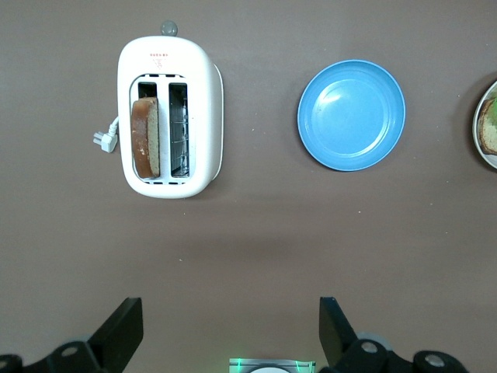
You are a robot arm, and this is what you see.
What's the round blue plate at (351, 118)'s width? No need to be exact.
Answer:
197 millimeters
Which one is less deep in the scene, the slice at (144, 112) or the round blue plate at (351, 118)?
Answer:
The slice
